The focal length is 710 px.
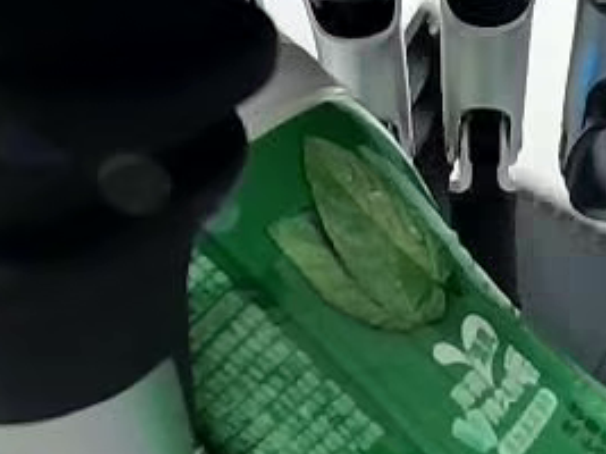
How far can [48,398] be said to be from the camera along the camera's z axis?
0.074 metres

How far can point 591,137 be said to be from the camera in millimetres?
133

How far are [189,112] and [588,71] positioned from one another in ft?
0.330

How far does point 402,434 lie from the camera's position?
101mm

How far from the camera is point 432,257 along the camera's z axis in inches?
4.17

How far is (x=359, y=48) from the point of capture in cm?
14.6

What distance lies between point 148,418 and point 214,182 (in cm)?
2.9

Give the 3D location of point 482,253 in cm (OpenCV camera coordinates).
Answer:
(4.2, 0.6, 16.3)

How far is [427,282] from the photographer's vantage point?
10.4cm

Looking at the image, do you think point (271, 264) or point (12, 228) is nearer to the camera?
point (12, 228)

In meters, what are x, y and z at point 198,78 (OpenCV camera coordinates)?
(-0.008, -0.012, 0.063)

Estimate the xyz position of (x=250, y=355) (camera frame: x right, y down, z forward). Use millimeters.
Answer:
(-7, 19, 107)

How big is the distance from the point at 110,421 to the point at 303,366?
1.30 inches

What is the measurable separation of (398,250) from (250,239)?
21 millimetres

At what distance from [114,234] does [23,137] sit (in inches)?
0.46

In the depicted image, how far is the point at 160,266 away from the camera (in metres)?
0.071

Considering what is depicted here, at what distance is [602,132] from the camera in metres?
0.132

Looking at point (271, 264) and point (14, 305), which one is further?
point (271, 264)

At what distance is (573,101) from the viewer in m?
0.145
